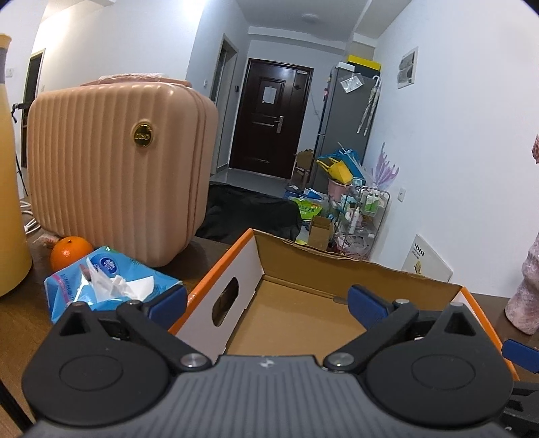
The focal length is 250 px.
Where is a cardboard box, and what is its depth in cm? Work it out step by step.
Position in the image: (320, 230)
Opposite edges: (309, 230), (331, 236)
Apparent size = √((331 - 309)² + (236 - 230)²) = 23 px
True size ≈ 18.6 cm
Depth = focal length × true size / apparent size = 250 × 18.6 / 23 = 202.2 cm
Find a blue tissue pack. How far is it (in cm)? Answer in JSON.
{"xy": [66, 286], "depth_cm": 18.0}
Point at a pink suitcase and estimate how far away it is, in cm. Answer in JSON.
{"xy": [120, 155], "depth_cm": 24.1}
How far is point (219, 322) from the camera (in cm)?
22.5
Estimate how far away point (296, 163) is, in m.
3.883
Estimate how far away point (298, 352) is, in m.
0.241
